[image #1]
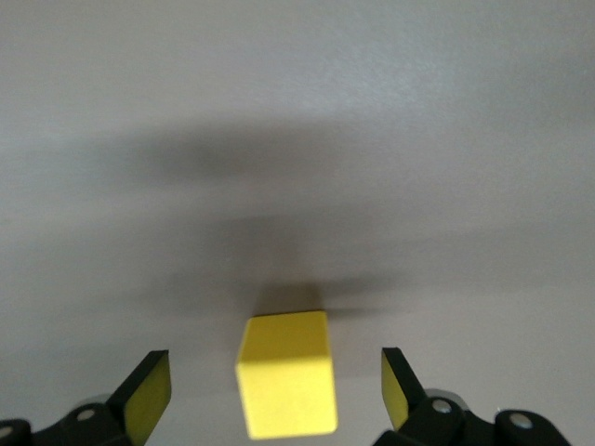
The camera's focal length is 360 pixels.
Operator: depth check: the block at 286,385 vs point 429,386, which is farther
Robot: point 429,386
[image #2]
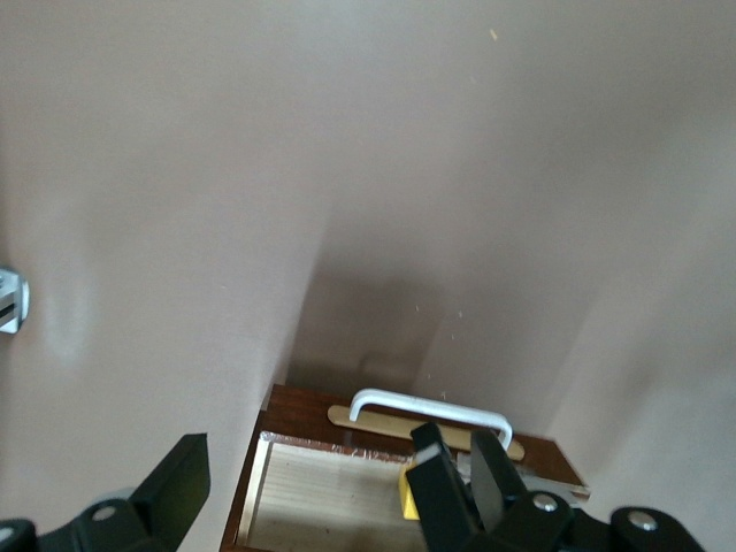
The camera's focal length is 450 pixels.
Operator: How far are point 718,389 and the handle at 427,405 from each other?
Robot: 475 millimeters
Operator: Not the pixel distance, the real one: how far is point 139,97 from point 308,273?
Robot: 257 millimeters
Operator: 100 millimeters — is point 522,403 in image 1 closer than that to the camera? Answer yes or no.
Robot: no
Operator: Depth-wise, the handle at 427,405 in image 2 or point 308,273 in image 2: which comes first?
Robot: the handle at 427,405 in image 2
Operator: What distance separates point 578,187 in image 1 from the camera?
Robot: 201 millimeters
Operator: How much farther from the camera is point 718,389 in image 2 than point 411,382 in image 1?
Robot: 504 millimeters
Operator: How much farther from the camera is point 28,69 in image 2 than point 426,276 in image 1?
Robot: 224 millimeters
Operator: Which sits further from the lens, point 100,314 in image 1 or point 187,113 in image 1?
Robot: point 100,314 in image 1
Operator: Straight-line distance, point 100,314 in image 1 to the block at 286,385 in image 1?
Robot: 132 millimeters
